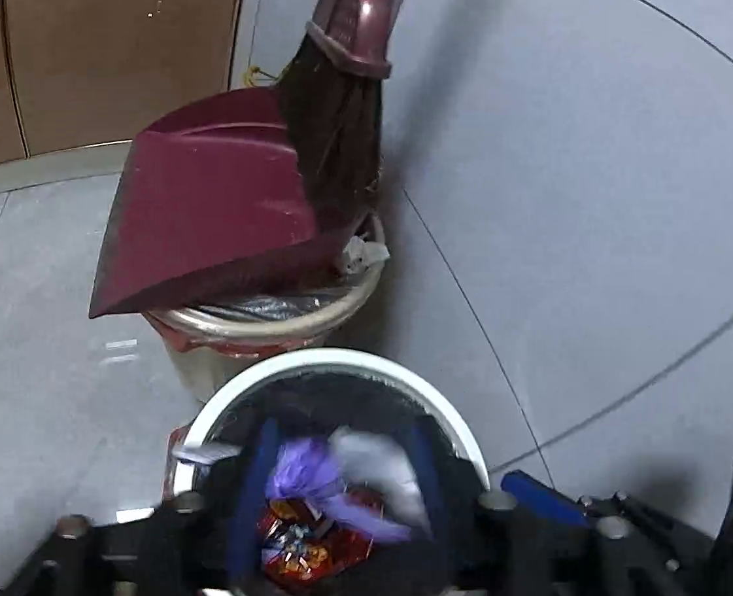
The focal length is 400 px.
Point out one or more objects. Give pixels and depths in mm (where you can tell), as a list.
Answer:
- maroon dustpan (205, 220): 335 mm
- purple plastic bag (303, 469)
- white tiled wall (611, 175): 217 mm
- white round bin (238, 391): 291 mm

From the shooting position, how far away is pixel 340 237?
32.5 cm

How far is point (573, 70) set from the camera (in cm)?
22.3

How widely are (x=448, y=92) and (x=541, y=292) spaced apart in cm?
21.2

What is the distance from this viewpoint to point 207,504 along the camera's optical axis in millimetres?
71

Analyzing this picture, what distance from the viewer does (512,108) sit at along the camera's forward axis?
0.933ft

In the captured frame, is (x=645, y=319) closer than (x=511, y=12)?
Yes

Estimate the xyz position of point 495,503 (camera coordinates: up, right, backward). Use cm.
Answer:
(-4.3, 2.8, -7.4)

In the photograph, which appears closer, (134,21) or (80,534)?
(80,534)

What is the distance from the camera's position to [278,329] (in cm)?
31.9

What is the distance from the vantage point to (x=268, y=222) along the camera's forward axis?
13.79 inches

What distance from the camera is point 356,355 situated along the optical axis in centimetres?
34.1

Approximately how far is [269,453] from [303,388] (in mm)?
246

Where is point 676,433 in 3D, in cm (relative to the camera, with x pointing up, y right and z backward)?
(-7.9, 19.4, -18.3)

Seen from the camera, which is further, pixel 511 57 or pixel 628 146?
pixel 511 57

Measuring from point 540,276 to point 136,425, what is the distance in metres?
0.535

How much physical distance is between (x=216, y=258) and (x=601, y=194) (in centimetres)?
27.3

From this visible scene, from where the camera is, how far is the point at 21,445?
1.283 ft
